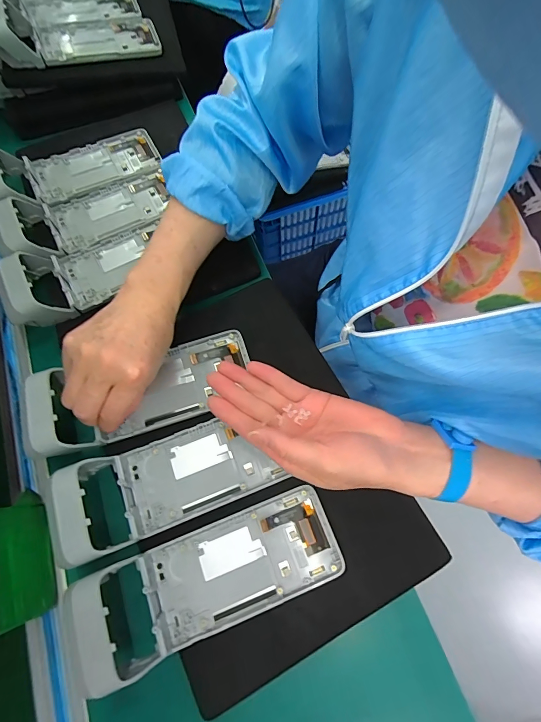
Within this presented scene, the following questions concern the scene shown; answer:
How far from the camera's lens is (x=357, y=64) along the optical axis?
26.7 cm

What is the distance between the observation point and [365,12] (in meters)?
0.240

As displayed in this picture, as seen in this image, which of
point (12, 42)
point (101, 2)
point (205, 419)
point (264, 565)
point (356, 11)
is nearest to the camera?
point (356, 11)

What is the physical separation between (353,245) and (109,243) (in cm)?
30.1

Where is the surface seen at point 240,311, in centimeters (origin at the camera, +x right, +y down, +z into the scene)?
(-3.6, -5.8, 43.0)

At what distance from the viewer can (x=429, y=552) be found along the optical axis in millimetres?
331

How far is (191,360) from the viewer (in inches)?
15.36

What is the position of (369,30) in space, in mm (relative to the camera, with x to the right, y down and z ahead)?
(67, -225, 245)

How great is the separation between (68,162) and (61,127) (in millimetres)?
78

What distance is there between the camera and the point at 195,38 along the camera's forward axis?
82.3 centimetres

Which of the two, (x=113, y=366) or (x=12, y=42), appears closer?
(x=113, y=366)

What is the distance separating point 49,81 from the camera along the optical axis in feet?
1.596

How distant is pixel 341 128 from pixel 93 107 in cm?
37.4

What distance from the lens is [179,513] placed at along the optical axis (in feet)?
1.105

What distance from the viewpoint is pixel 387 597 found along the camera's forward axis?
12.42 inches

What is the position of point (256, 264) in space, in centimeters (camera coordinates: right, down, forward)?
(-1.7, -11.7, 44.0)

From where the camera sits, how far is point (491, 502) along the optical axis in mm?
311

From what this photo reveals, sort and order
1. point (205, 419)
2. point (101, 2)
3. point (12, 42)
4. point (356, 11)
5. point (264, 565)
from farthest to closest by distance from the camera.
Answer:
point (101, 2), point (12, 42), point (205, 419), point (264, 565), point (356, 11)

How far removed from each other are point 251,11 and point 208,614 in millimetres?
1252

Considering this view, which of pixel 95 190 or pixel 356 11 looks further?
pixel 95 190

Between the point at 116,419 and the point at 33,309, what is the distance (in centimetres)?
15.7

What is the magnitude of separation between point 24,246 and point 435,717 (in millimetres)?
606

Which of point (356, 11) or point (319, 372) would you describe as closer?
point (356, 11)
